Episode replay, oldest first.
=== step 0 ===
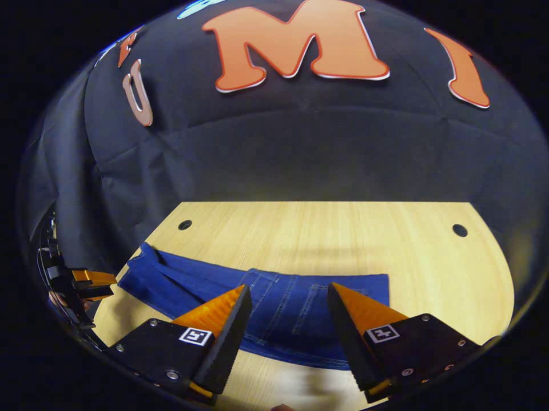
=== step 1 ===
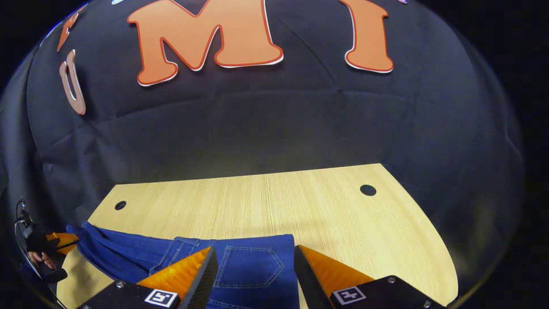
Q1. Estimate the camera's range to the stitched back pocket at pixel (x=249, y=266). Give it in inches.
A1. Around 11.5 inches

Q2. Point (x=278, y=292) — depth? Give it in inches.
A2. Around 9.3 inches

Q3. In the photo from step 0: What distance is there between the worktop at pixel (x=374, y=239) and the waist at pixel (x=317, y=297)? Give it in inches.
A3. Around 8.5 inches

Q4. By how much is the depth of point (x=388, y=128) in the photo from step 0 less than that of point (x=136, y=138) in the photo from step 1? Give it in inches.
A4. 6.0 inches

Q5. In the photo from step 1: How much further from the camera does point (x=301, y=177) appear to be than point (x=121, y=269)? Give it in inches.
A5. Around 15.4 inches

